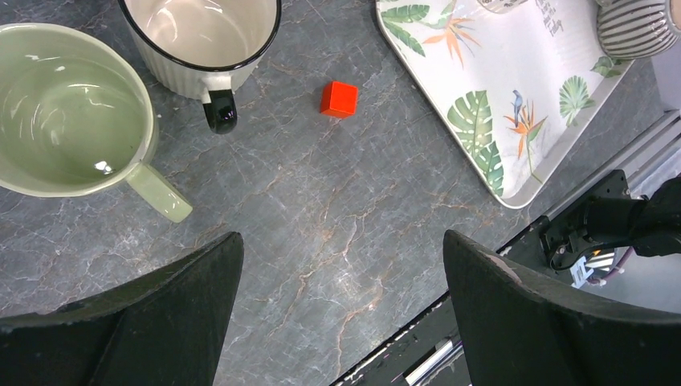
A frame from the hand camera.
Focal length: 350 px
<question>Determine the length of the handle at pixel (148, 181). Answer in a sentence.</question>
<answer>The estimated length of the handle at pixel (148, 181) is 40 mm.</answer>
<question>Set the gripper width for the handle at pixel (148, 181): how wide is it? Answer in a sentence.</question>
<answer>The physical width of the handle at pixel (148, 181) comes out to 16 mm.</answer>
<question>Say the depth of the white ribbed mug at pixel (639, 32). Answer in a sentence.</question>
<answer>The camera depth at the white ribbed mug at pixel (639, 32) is 450 mm.</answer>
